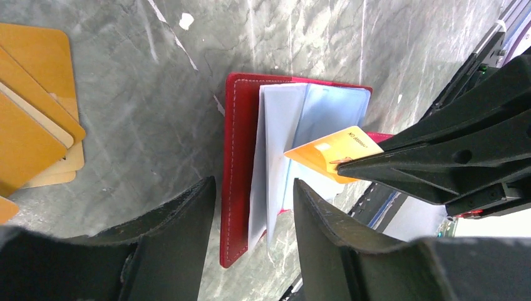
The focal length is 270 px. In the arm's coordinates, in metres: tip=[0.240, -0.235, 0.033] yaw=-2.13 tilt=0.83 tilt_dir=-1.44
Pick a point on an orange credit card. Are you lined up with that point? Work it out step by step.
Orange credit card: pixel (347, 145)
Going straight down, the gripper lands at: (244, 177)
Error right in the image ≈ 0.068 m
Error up in the image ≈ 0.010 m
Image right, in the arm's axes = (cos(yaw), sin(yaw)) = (cos(-2.13), sin(-2.13)) = (-0.531, -0.848)
Image up, in the arm's axes = (-sin(yaw), cos(yaw)) = (0.848, -0.531)
Move = error right × image right + error up × image up = 0.068 × (-0.531, -0.848) + 0.010 × (0.848, -0.531) = (-0.028, -0.063) m
Goal = tip + move = (0.240, -0.235) + (-0.028, -0.063) = (0.212, -0.298) m
Distance to move = √((-0.028)² + (-0.063)²) = 0.069 m
Lined up (within 0.02 m)? 0.069 ≥ 0.02, so no
